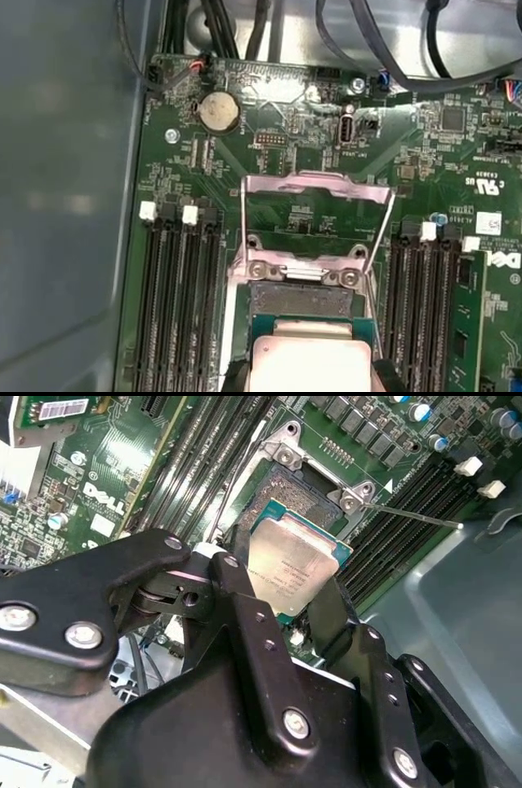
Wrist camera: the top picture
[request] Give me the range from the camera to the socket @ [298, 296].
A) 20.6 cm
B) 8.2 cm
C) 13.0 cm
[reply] A)
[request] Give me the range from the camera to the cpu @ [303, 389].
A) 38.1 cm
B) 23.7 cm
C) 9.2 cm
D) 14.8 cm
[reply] D)
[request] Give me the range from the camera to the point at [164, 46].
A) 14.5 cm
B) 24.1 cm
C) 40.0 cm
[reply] B)
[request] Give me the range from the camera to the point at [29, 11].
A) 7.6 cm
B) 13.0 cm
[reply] B)
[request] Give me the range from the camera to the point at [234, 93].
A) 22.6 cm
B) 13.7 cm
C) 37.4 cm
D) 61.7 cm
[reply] A)
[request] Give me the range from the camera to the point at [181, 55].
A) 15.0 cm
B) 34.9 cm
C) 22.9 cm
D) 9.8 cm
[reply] C)
